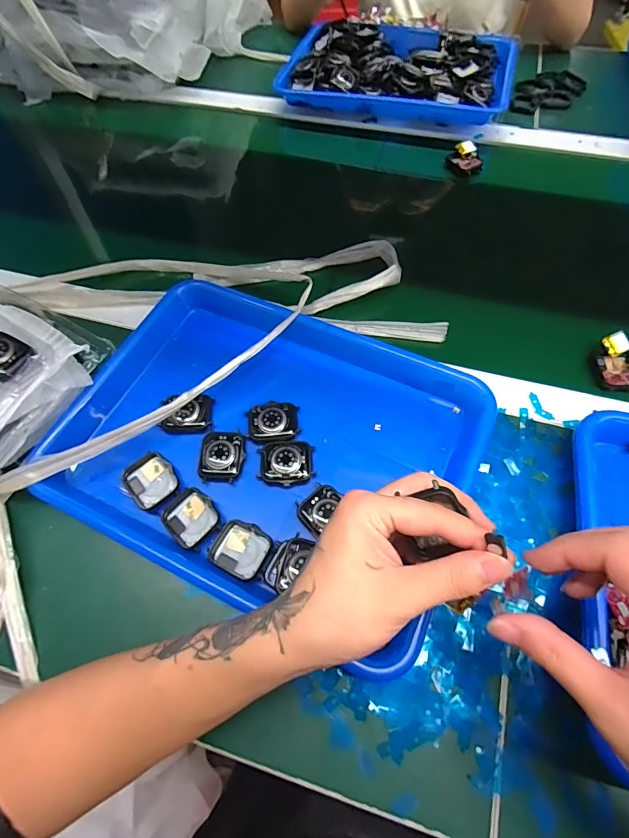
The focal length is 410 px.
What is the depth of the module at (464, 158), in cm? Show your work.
Opposite edges: (445, 162), (482, 162)
True span ≈ 5.1 cm
Span in the image = 482 - 445 = 37 px
Distance from the camera = focal length * true span / span in the image = 410 * 5.1 / 37 = 56.5 cm
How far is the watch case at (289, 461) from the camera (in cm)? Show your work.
Opposite edges: (260, 464), (312, 464)
True span ≈ 4.4 cm
Span in the image = 312 - 260 = 52 px
Distance from the camera = focal length * true span / span in the image = 410 * 4.4 / 52 = 34.7 cm
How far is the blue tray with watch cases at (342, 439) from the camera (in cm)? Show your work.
Opposite edges: (151, 312), (470, 488)
True span ≈ 31.5 cm
Span in the image = sqrt((470 - 151)^2 + (488 - 312)^2) = 364 px
Distance from the camera = focal length * true span / span in the image = 410 * 31.5 / 364 = 35.5 cm
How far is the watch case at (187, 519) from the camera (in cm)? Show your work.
Opposite edges: (170, 535), (210, 499)
True span ≈ 4.2 cm
Span in the image = sqrt((210 - 170)^2 + (535 - 499)^2) = 54 px
Distance from the camera = focal length * true span / span in the image = 410 * 4.2 / 54 = 31.9 cm
